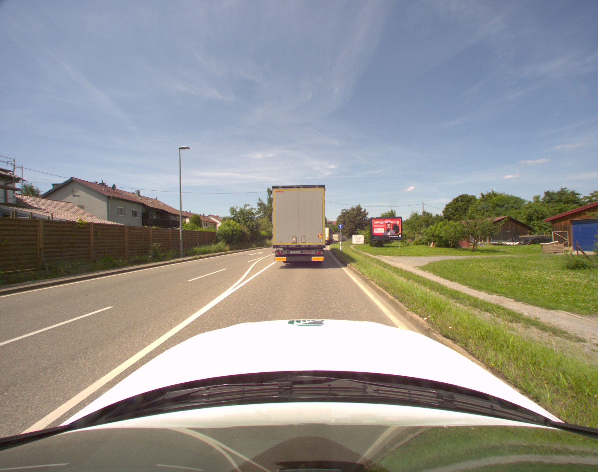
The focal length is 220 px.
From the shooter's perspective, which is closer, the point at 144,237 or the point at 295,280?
the point at 295,280

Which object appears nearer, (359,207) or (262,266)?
(262,266)

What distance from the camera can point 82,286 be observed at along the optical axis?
721 centimetres

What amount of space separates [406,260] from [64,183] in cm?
4382

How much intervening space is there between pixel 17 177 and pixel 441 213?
8274 centimetres

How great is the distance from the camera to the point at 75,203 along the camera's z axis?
102ft

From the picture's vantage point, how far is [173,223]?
4280cm

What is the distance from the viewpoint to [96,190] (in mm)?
30787

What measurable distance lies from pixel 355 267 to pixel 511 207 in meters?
55.7

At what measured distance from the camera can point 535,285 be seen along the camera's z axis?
7.61 meters

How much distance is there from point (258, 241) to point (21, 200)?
25.0 meters

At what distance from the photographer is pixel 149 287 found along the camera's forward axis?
690 cm

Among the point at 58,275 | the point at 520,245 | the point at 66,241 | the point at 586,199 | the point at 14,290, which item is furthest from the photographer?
the point at 586,199

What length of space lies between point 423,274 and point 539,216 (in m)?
44.5

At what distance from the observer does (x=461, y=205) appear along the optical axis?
60556 mm

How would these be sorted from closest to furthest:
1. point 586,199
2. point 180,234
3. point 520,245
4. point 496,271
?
point 496,271 < point 180,234 < point 520,245 < point 586,199

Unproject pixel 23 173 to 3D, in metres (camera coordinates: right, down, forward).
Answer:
(-24.29, -5.24, 19.44)

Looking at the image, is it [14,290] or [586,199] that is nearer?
[14,290]

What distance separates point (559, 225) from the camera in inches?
991

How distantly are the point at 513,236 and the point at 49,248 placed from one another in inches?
2056

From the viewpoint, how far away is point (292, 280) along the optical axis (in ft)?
25.9

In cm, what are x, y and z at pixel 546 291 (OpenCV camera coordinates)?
(733, 170, 674)

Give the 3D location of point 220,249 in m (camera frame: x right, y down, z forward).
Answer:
(-8.00, 1.42, 21.59)
